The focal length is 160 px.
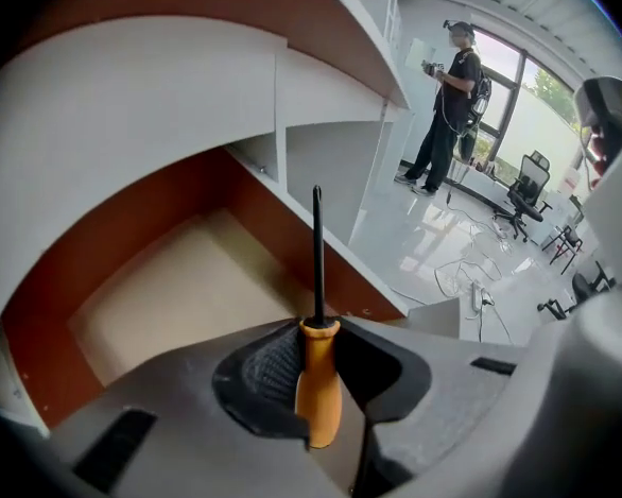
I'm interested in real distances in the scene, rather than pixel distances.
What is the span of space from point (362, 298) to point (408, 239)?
1.162m

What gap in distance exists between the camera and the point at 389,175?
1.405m

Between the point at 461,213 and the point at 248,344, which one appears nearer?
the point at 248,344

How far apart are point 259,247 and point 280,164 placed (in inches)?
4.25

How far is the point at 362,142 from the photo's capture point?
524mm

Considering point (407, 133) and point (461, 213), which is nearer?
point (407, 133)

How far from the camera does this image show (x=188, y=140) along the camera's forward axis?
0.066 meters

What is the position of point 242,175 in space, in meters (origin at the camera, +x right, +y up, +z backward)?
(-0.071, 0.075, -0.149)

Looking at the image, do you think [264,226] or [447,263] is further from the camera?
[447,263]

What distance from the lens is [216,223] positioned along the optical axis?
0.630 ft

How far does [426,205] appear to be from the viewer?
57.35 inches

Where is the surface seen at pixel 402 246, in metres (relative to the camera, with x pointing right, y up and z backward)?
(0.657, 0.009, -1.052)

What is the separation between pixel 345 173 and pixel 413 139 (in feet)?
7.464

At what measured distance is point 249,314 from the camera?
0.560 ft

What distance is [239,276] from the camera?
0.181m

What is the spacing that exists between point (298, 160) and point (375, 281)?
0.762m

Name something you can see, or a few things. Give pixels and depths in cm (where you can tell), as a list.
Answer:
- screwdriver (317, 379): 8.8 cm
- open drawer (175, 289): 14.8 cm
- person (446, 106)

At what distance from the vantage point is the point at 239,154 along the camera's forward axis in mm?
144
